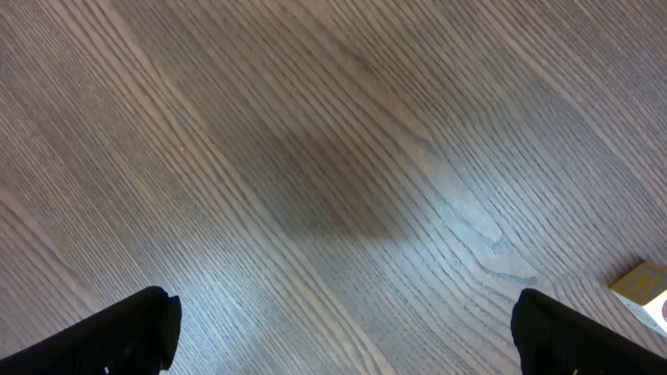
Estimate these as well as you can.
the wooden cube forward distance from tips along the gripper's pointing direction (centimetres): 9
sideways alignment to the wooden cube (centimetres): right 19
